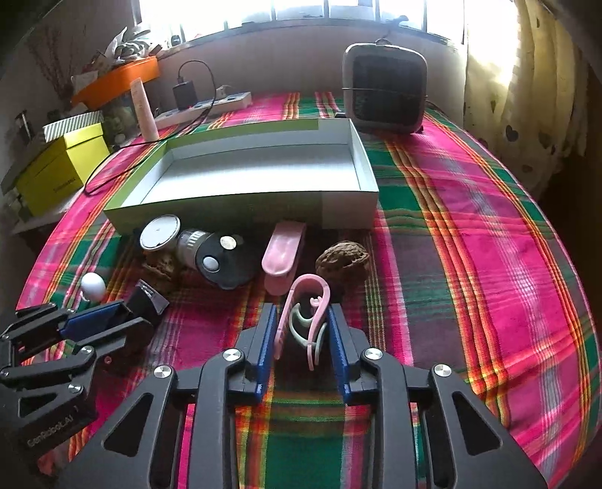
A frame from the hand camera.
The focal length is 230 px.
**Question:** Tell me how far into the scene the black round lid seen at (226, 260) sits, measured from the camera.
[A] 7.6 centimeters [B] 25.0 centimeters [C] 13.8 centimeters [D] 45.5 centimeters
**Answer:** C

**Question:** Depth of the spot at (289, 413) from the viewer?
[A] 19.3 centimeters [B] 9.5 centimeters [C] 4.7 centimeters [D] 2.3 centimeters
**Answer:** B

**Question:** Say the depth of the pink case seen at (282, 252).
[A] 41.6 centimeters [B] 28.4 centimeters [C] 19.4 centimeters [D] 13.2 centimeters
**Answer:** D

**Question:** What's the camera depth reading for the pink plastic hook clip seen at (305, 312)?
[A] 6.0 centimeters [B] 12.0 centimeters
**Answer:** B

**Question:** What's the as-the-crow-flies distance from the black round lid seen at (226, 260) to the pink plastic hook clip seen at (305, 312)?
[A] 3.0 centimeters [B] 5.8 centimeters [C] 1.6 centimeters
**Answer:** B

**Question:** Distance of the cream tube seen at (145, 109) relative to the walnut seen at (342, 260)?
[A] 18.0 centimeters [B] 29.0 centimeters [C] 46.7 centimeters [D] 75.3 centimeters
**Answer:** C

